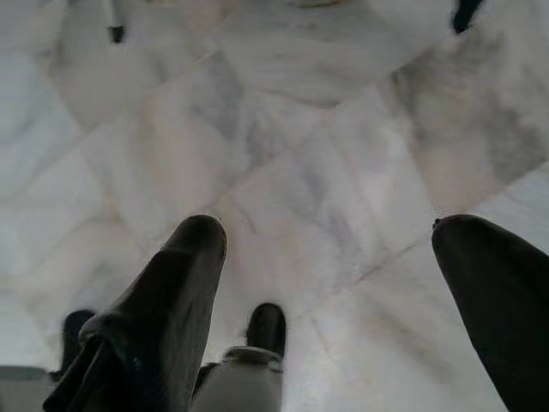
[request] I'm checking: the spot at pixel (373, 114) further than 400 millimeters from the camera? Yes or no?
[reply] Yes.
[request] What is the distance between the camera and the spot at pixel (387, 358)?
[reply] Approximately 63.0 centimeters.
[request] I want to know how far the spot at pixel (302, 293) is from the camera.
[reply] Approximately 65.3 centimeters.
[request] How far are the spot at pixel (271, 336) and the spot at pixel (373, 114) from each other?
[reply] Approximately 47.0 centimeters.
